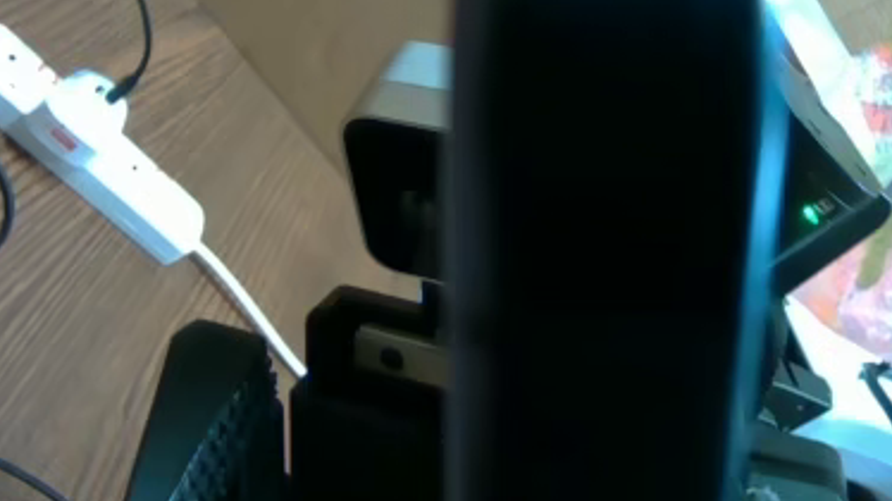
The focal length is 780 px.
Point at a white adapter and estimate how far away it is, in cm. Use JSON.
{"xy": [51, 110], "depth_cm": 51.1}
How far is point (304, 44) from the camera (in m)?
0.88
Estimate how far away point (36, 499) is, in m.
0.43
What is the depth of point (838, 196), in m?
0.20
